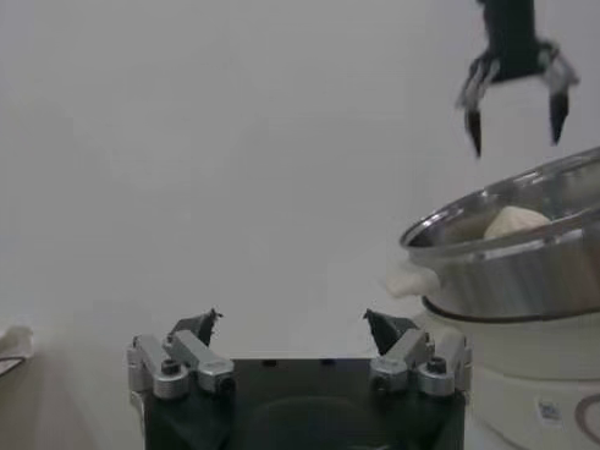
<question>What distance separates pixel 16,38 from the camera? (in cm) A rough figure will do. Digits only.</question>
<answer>60</answer>
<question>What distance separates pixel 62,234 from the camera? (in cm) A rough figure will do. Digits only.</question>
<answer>64</answer>
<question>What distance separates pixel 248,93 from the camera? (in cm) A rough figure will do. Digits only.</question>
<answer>66</answer>
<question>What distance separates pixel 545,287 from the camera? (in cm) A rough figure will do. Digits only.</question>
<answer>32</answer>
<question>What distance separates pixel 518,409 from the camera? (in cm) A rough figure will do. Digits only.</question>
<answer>38</answer>
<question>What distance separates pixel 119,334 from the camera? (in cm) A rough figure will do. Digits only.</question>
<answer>66</answer>
